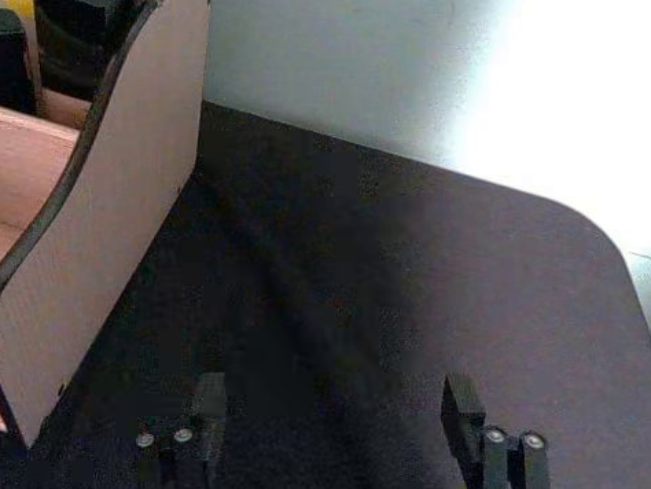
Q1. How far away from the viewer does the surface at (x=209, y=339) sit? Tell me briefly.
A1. It's roughly 267 mm from the lens.

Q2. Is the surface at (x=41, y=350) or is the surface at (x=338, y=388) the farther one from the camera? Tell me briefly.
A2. The surface at (x=338, y=388) lies farther out.

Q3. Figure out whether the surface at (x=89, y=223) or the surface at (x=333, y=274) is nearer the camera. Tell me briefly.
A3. Looks like the surface at (x=89, y=223).

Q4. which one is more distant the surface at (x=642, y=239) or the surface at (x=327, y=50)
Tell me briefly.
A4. Looks like the surface at (x=642, y=239).

